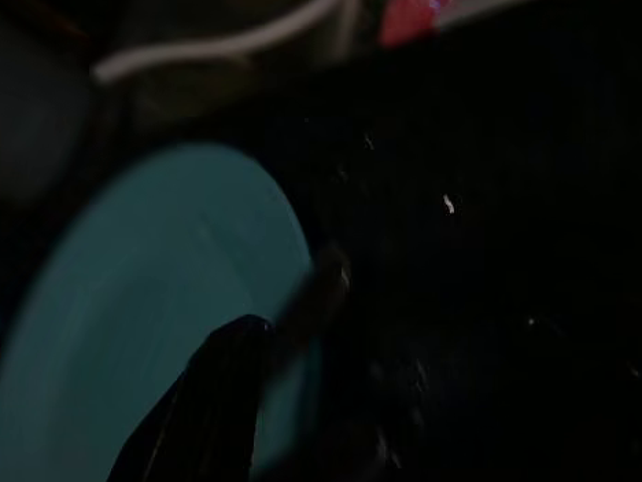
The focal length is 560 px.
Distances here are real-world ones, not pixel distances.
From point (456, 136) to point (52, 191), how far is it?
1.090 ft

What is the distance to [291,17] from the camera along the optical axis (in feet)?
1.664

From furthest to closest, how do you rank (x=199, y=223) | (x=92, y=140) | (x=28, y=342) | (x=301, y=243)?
(x=92, y=140) → (x=28, y=342) → (x=199, y=223) → (x=301, y=243)

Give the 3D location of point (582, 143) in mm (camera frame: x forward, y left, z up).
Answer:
(136, -64, 24)

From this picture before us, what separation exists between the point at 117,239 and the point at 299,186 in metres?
0.114

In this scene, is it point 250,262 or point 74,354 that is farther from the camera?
point 74,354

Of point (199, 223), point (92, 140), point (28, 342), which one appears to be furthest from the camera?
point (92, 140)

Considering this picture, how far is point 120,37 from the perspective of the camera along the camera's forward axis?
0.474 m

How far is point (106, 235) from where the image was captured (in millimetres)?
276

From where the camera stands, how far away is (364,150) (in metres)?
0.187

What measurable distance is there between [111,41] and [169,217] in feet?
0.959

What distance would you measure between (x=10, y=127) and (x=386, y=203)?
30.6 centimetres

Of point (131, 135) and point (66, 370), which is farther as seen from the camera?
point (131, 135)

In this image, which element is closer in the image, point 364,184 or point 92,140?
point 364,184

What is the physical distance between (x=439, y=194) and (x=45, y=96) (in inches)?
12.93

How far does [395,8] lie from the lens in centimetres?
50.0

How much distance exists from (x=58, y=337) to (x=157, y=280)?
0.248 feet

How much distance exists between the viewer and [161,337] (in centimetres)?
22.9

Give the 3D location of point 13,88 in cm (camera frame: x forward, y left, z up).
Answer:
(37.5, 19.7, 9.7)

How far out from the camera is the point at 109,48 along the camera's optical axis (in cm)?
47.0

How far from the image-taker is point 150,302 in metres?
0.245

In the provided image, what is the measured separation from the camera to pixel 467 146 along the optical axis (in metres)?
0.160

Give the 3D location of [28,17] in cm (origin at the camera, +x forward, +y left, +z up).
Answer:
(45.1, 22.4, 17.1)
